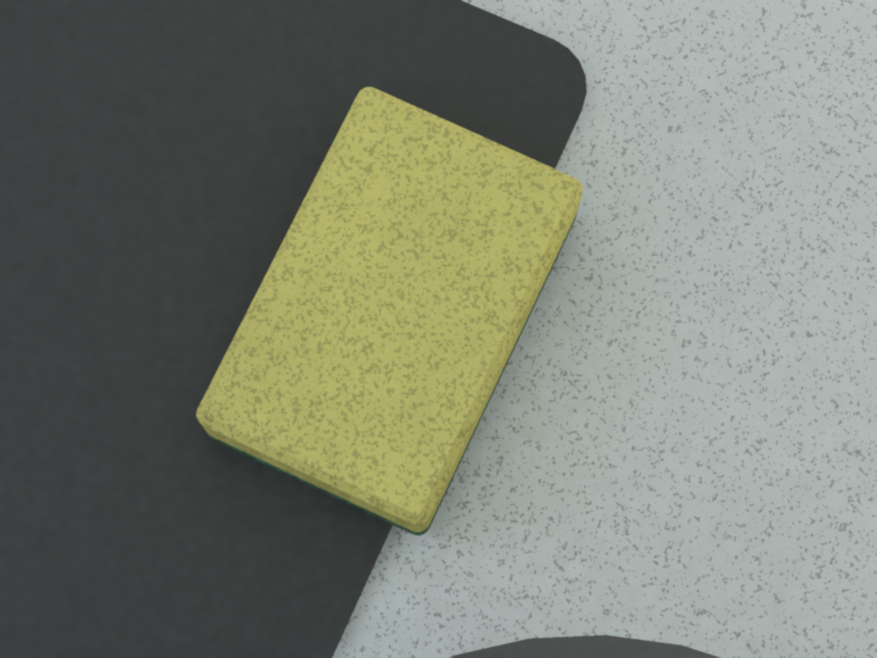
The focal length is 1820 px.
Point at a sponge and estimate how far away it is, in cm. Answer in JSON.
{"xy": [391, 310], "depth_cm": 40.3}
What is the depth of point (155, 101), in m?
0.439
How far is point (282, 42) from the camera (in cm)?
44.3
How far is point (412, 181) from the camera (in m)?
0.410
